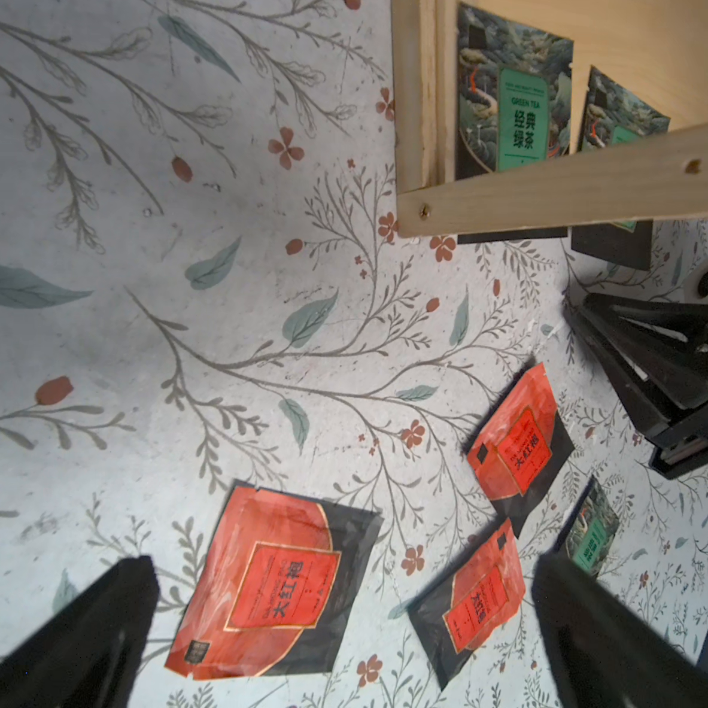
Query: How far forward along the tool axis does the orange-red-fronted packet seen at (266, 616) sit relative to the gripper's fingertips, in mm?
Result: 52 millimeters
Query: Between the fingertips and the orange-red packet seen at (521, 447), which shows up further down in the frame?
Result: the fingertips
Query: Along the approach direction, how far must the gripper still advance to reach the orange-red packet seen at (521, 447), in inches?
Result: 5.6 inches
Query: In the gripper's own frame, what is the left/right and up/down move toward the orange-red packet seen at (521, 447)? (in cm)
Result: right by 11.8 centimeters and down by 8.3 centimeters
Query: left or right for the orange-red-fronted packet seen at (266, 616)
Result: left
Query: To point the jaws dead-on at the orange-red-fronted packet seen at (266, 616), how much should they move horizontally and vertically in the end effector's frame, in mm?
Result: left by 34 millimeters and down by 101 millimeters
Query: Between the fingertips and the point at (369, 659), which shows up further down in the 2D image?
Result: the point at (369, 659)
